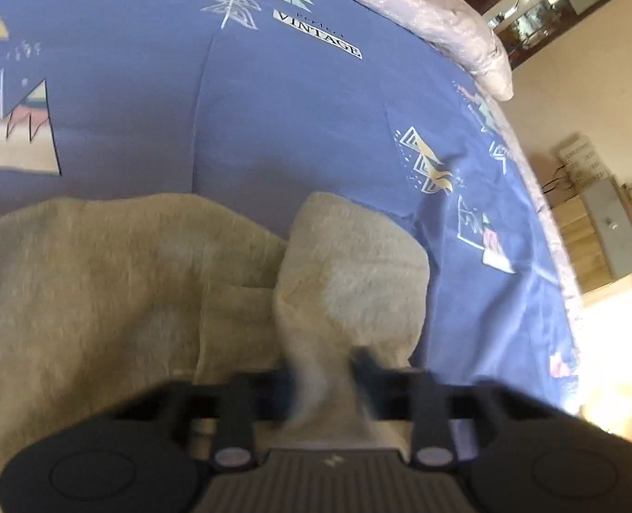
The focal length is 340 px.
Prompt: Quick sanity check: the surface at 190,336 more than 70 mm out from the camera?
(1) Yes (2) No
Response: (1)

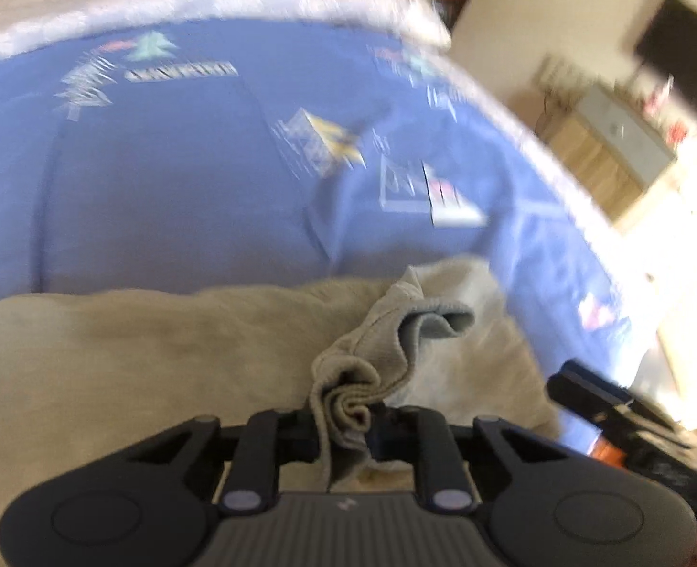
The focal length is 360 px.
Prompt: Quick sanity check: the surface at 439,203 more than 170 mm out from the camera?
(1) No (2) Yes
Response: (2)

